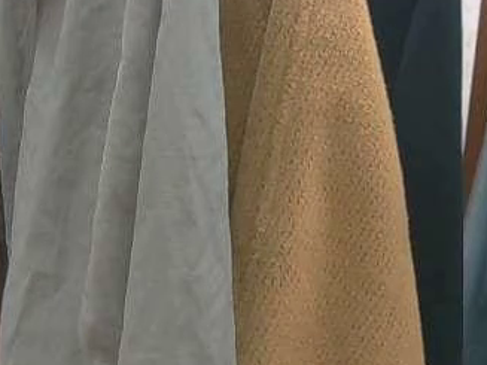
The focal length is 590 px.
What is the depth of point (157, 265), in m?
0.292
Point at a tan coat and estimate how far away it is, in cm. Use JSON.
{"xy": [319, 182], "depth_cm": 34.3}
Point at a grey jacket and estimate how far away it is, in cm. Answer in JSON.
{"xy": [104, 227], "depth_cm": 30.2}
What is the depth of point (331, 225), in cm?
35.1
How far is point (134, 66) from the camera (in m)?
0.285
